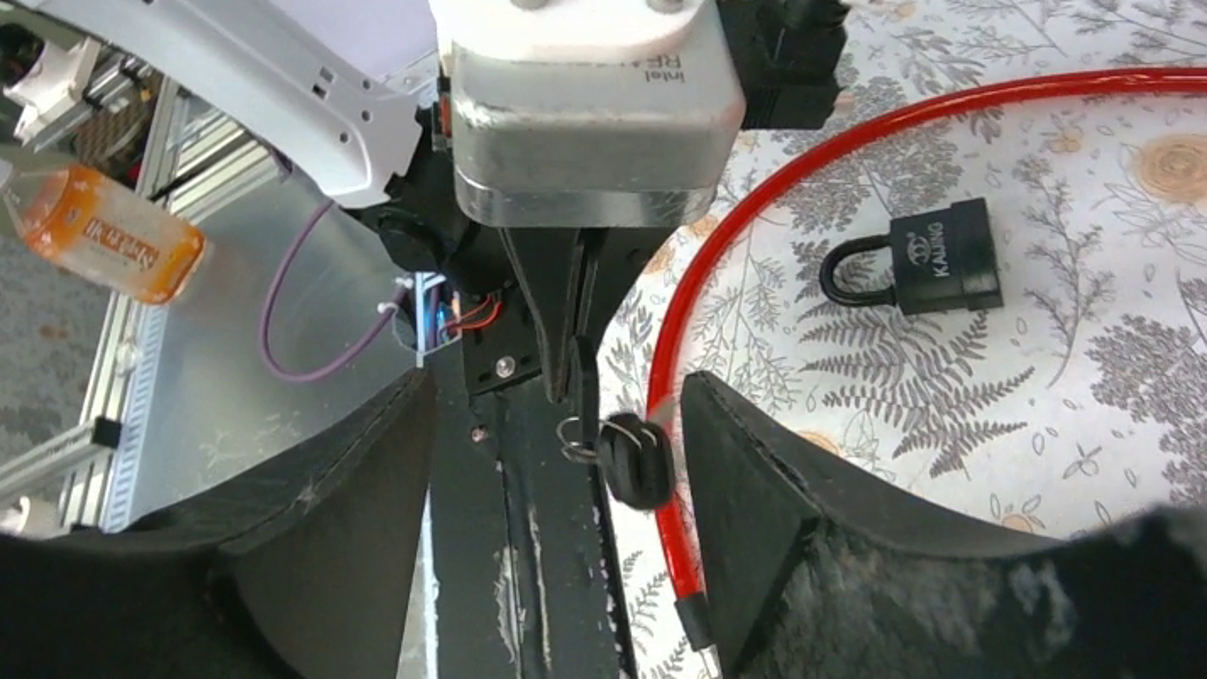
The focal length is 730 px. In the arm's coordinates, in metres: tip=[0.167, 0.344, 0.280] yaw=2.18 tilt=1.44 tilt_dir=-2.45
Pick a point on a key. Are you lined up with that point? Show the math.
Key: at (630, 459)
Going straight down, the gripper lands at: (839, 585)
Offset right in the picture ≈ -0.018 m
Offset up in the picture ≈ 0.009 m
Picture right, in the arm's axes = (cos(yaw), sin(yaw)) = (cos(2.18), sin(2.18)) = (-0.572, 0.820)
Picture up, in the arm's axes = (-sin(yaw), cos(yaw)) = (-0.820, -0.572)
Move = offset right * picture right + offset up * picture up = -0.018 * (-0.572, 0.820) + 0.009 * (-0.820, -0.572) = (0.003, -0.020) m
Target = tip + move = (0.167, 0.344) + (0.003, -0.020) = (0.170, 0.324) m
Length of the move = sqrt(0.003^2 + (-0.020)^2) = 0.02022 m
Lined up (within 0.02 m)? 0.02022 >= 0.02, so no
